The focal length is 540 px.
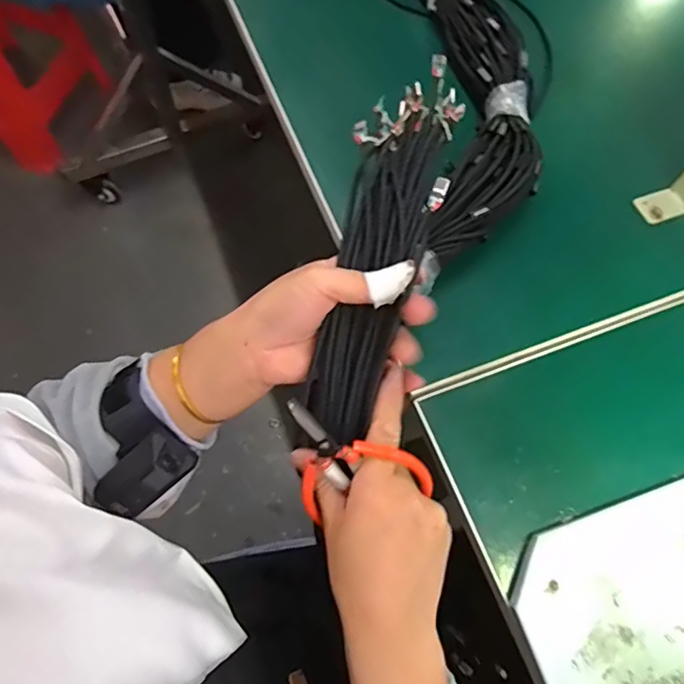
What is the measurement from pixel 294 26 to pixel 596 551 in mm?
789

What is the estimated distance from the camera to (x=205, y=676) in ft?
0.847

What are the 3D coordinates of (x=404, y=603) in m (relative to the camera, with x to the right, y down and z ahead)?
(0.033, 0.138, 0.284)

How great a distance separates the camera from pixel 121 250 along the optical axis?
147.1 centimetres

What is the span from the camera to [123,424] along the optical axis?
0.338m

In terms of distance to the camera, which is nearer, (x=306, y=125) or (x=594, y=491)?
(x=594, y=491)

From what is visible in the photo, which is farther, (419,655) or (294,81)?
(294,81)

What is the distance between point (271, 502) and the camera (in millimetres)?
1100

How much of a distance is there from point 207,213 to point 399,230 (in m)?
1.378

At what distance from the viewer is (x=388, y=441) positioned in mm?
308

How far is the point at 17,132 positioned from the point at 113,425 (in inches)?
53.75

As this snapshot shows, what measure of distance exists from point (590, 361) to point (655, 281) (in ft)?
0.367

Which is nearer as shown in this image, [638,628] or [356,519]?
[356,519]

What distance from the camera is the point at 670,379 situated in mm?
442

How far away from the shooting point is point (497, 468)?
407 mm

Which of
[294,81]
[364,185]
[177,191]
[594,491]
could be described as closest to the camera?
[364,185]

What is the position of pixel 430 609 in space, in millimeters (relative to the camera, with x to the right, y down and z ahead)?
(48, 146, 294)

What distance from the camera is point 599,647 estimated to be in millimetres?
350

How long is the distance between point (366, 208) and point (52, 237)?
136.1 centimetres

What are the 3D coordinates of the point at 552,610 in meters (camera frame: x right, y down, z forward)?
(0.140, 0.178, 0.357)

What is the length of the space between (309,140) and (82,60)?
79.7 centimetres

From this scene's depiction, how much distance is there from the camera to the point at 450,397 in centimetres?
42.7

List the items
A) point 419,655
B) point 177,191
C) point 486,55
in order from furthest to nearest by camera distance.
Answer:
point 177,191 > point 486,55 > point 419,655
